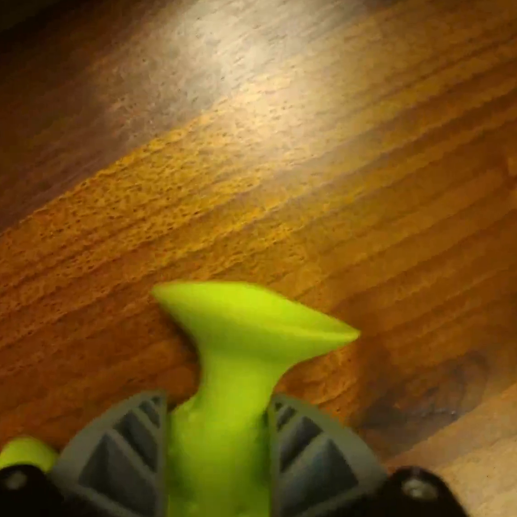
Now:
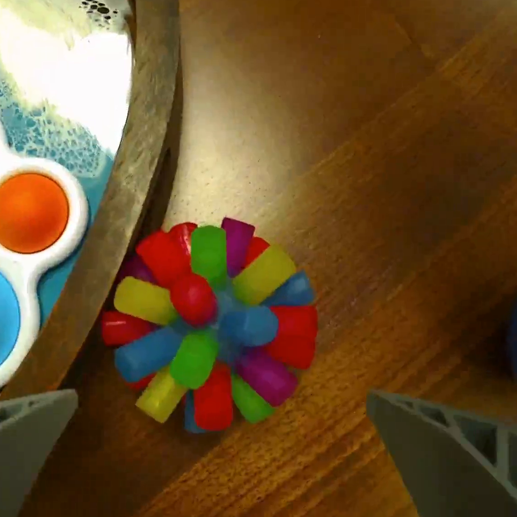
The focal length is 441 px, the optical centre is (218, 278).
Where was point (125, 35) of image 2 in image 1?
out of view
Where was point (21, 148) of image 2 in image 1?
out of view
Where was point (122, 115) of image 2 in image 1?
out of view
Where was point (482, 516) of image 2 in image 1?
on the gripper
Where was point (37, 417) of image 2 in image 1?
on the gripper
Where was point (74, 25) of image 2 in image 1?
out of view
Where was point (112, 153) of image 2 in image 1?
out of view
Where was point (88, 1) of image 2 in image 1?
out of view
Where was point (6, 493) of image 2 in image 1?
on the gripper
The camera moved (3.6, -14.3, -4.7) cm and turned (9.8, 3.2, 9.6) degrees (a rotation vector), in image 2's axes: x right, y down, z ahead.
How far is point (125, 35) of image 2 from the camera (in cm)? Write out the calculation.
Same point in image 1: out of view, so can't triangulate
Depth ≈ 19.0 cm
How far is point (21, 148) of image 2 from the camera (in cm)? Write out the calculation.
Same point in image 1: out of view, so can't triangulate
Depth ≈ 18.2 cm
